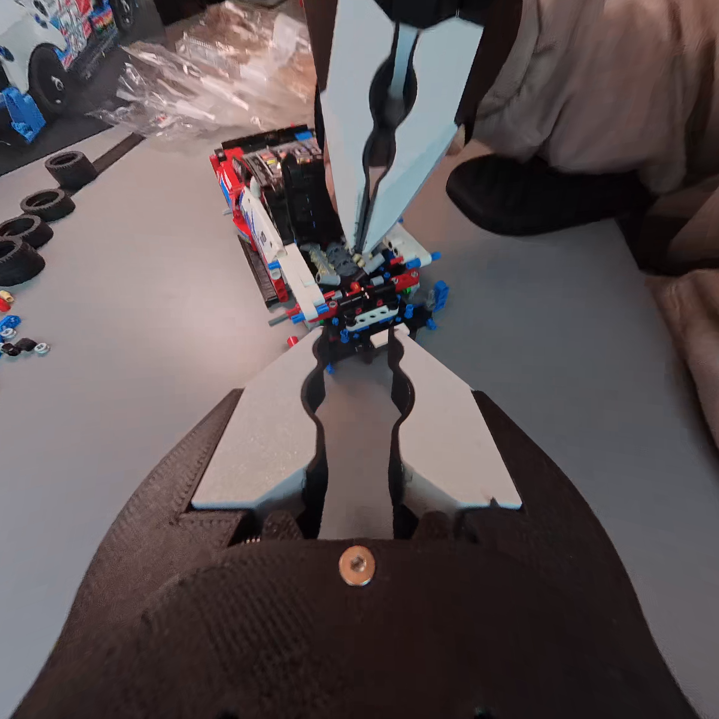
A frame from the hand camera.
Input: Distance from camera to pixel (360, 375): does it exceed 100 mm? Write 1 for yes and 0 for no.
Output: 1
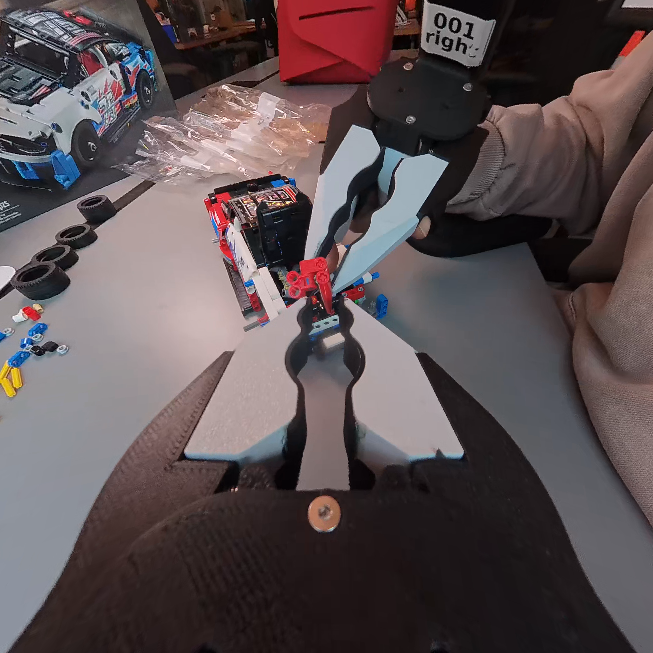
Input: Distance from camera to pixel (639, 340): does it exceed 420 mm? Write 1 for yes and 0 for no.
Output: 0
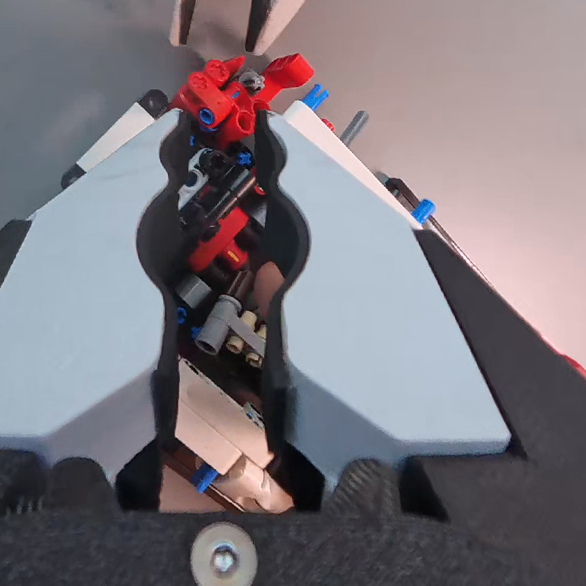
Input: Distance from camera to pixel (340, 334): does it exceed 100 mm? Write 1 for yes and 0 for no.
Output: 0
